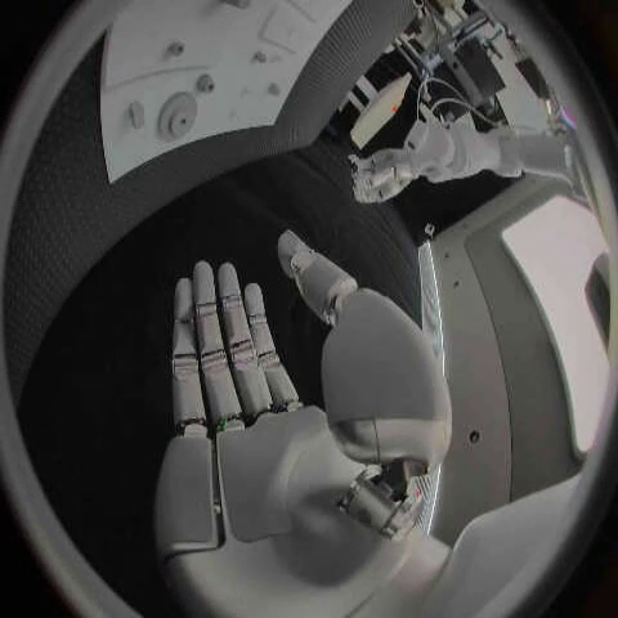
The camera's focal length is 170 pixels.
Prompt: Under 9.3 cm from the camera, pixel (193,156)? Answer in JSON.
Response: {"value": false}

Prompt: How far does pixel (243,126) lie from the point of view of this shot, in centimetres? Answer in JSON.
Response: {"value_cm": 27.7}

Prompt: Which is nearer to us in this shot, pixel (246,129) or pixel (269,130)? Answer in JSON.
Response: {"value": "pixel (246,129)"}

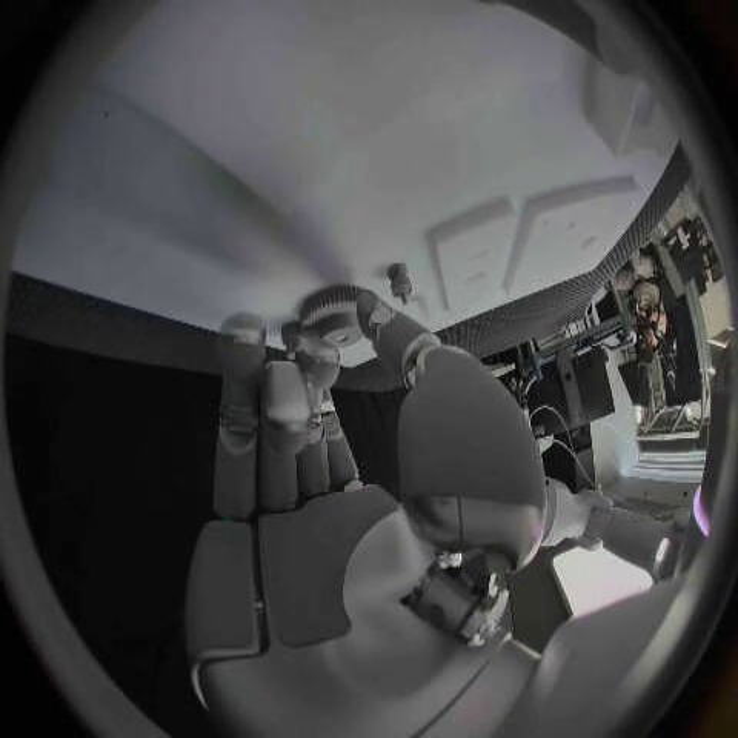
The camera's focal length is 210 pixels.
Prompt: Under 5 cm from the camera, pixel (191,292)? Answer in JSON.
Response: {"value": false}

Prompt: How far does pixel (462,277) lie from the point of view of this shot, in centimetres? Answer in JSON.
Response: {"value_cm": 14.3}

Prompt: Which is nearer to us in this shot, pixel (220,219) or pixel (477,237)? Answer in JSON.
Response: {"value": "pixel (220,219)"}

